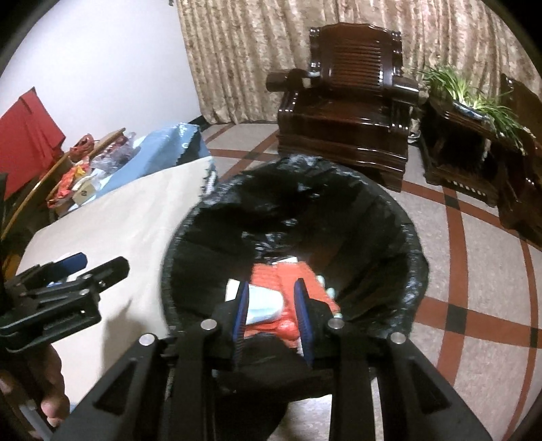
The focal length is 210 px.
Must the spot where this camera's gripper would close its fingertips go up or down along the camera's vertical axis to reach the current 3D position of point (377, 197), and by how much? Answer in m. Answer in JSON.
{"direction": "up", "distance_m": 0.084}

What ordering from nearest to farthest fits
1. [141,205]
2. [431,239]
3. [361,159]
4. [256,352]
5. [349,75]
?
[256,352] → [141,205] → [431,239] → [361,159] → [349,75]

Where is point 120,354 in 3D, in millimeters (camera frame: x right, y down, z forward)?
(-211, 171, 194)

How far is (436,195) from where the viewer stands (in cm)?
93.9

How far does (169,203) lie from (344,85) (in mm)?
1464

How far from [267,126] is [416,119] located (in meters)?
1.426

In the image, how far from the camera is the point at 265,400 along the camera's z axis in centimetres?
13.8

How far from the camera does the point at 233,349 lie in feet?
0.223

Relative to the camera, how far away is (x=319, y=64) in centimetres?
116.7

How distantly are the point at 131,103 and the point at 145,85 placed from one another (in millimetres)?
251

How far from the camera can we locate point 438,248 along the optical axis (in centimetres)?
72.5

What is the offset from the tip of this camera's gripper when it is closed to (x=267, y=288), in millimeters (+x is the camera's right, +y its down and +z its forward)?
(-7, 52, 187)

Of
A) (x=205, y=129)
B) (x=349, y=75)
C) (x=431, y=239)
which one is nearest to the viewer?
(x=431, y=239)

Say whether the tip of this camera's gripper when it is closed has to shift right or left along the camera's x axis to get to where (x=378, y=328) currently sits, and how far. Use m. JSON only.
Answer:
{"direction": "right", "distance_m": 0.097}

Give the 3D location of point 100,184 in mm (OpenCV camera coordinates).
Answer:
(-695, -193, 620)

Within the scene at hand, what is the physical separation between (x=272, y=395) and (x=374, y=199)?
10.50 inches

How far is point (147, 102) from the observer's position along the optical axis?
159.9cm

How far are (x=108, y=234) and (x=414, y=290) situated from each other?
57.0 centimetres

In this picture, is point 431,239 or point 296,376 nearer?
point 296,376

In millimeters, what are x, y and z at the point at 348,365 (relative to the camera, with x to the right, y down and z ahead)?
(25, 43, 54)

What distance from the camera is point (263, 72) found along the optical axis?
1626 mm

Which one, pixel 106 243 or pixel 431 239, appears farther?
pixel 431 239

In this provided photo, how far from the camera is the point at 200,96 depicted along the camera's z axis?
210.2 centimetres

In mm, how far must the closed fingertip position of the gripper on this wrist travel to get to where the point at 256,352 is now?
97

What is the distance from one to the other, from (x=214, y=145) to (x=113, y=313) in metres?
1.905

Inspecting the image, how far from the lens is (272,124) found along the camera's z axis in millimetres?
1948
